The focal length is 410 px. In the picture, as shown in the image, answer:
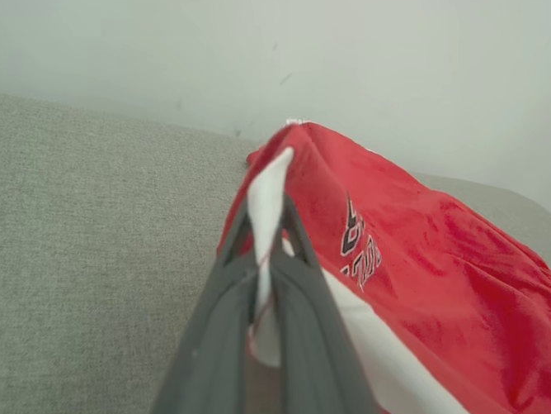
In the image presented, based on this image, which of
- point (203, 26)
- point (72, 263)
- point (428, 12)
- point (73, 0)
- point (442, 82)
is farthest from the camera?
point (442, 82)

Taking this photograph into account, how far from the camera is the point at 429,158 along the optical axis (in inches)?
28.20

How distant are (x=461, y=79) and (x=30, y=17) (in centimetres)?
57.2

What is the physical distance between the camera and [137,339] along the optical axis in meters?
0.173

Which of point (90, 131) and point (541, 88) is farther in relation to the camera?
point (541, 88)

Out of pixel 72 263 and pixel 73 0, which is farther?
pixel 73 0

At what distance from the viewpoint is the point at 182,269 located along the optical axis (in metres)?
0.208

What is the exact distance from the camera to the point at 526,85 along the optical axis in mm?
656

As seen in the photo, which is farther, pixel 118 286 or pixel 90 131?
pixel 90 131

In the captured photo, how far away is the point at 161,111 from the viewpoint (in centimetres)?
47.9

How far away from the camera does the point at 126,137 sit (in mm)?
278

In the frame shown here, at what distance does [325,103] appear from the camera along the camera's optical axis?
552 millimetres

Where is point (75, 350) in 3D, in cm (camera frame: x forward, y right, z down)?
(15.9, -7.9, 5.6)

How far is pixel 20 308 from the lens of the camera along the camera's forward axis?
0.160 metres

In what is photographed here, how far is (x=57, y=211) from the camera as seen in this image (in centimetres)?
20.2

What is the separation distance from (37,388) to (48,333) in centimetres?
2.1

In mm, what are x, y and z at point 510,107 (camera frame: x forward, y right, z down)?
(682, 399, -169)

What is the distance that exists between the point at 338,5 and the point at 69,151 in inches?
13.87

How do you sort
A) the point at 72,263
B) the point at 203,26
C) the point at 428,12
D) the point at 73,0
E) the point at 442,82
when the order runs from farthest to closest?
1. the point at 442,82
2. the point at 428,12
3. the point at 203,26
4. the point at 73,0
5. the point at 72,263

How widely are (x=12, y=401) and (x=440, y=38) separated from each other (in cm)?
58.2

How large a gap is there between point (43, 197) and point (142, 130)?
10.7cm

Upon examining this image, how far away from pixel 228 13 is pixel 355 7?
0.503ft

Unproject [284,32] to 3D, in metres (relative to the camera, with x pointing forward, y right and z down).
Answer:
(0.452, 0.009, -0.204)
